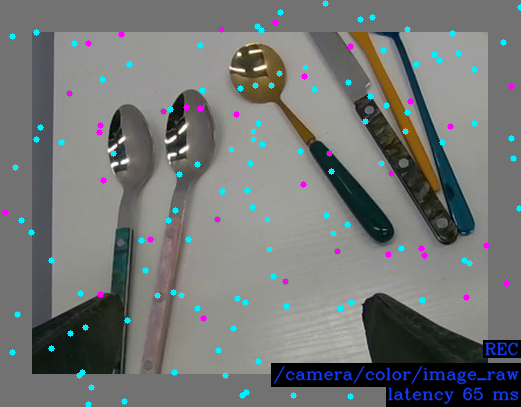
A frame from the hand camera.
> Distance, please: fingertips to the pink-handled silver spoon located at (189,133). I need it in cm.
20.7
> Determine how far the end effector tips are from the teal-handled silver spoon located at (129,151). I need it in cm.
23.0
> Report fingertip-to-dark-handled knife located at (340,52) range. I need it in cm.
25.0
